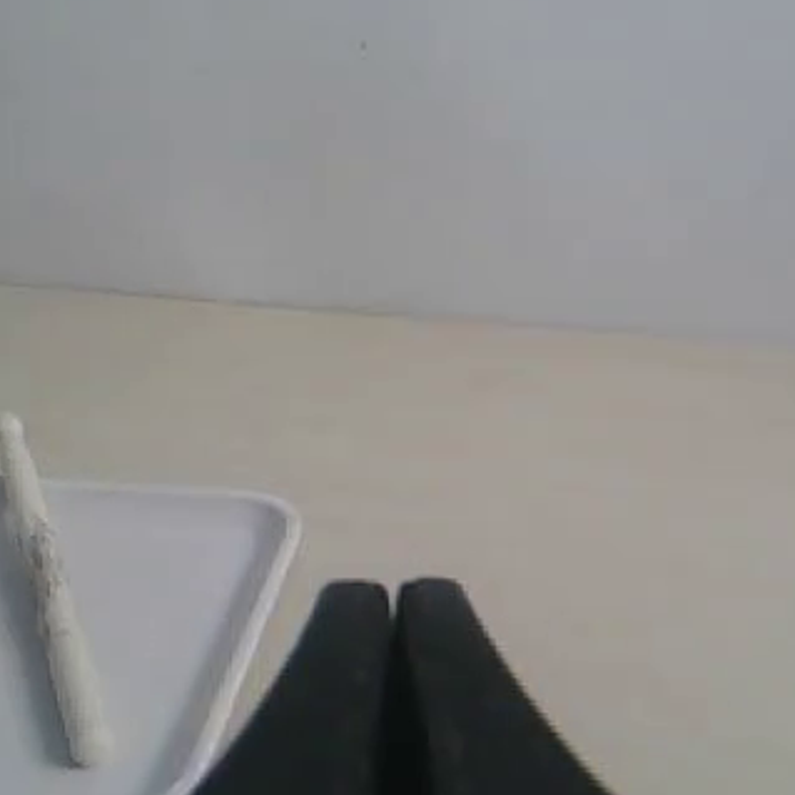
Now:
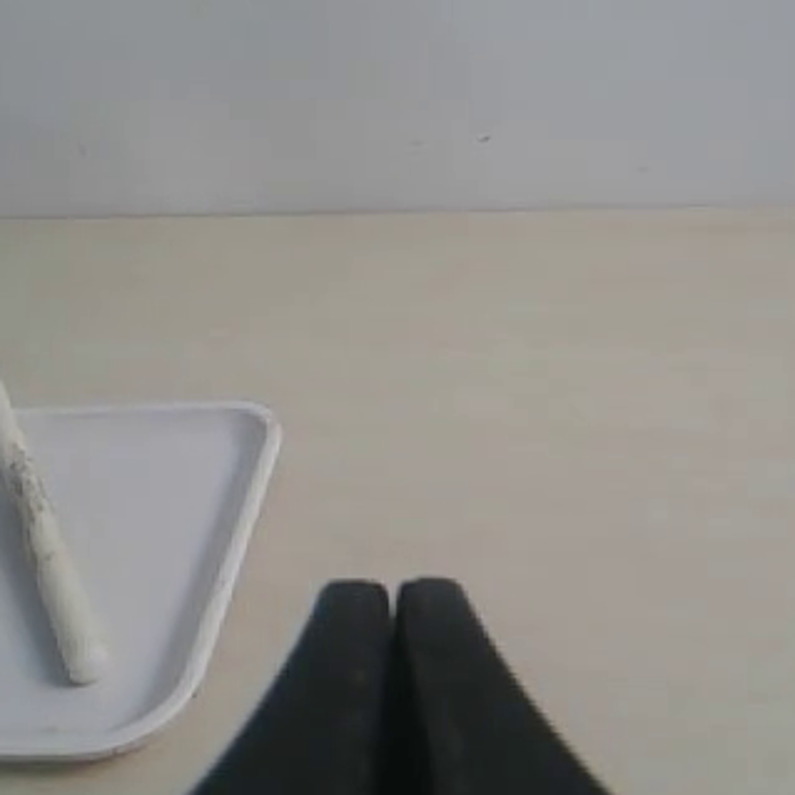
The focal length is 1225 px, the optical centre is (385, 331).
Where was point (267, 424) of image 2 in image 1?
[287, 519]
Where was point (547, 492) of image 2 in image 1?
[559, 613]
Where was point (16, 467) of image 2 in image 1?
[36, 538]
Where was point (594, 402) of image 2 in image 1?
[610, 526]
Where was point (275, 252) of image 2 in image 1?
[303, 346]
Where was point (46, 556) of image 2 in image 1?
[60, 632]
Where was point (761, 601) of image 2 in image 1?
[768, 746]
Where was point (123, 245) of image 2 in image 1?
[154, 324]
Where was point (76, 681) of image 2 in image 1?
[79, 763]
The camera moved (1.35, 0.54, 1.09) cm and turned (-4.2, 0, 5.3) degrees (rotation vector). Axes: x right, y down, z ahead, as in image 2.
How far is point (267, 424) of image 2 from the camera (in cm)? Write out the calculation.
Same point in image 1: (287, 519)
Lens distortion: small
Without the rotation = (287, 519) rotated by (4.2, 0, -5.3) degrees = (301, 436)
Shift in x = 301 − 267 = 34 px
Pixels from centre = 301 − 385 = -84 px
Depth = (focal length × move right − pixels from centre × move ahead) / shift = (1225 × 1.35 − (-84) × 1.09) / 34 = (1653.75 − (-91.56)) / 34 = 1745.31 / 34 = 51.3 cm
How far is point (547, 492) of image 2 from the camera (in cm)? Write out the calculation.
Same point in image 1: (559, 613)
Lens distortion: small
Without the rotation = (559, 613) rotated by (4.2, 0, -5.3) degrees = (578, 503)
Shift in x = 578 − 547 = 31 px
Pixels from centre = 578 − 385 = 193 px
Depth = (focal length × move right − pixels from centre × move ahead) / shift = (1225 × 1.35 − 193 × 1.09) / 31 = (1653.75 − 210.37) / 31 = 1443.38 / 31 = 46.6 cm
